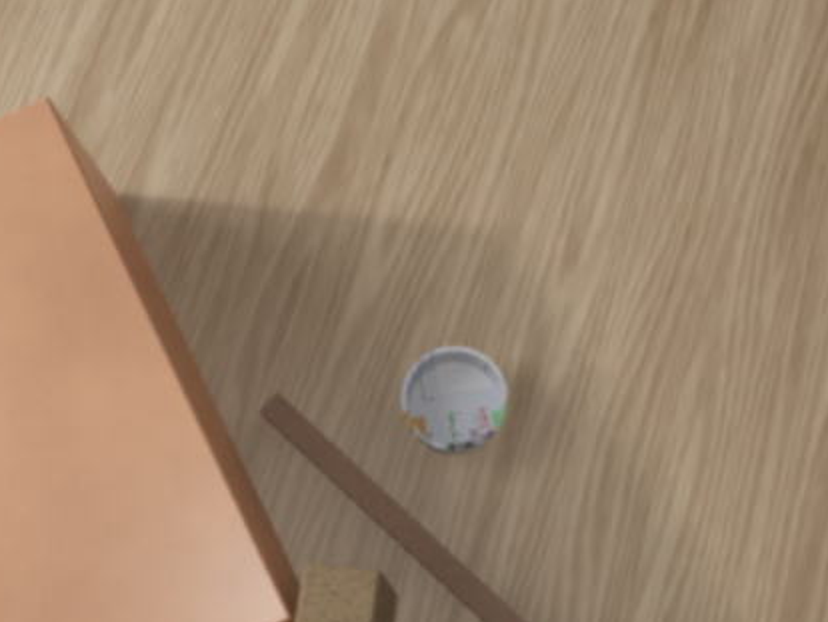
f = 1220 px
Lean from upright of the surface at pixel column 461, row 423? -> 90°
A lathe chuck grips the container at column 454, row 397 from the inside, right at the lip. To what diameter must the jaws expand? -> 32 mm
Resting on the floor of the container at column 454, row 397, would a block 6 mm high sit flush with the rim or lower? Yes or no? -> Yes
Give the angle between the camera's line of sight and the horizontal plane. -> 73°
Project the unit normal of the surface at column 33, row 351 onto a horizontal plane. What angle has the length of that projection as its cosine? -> 90°
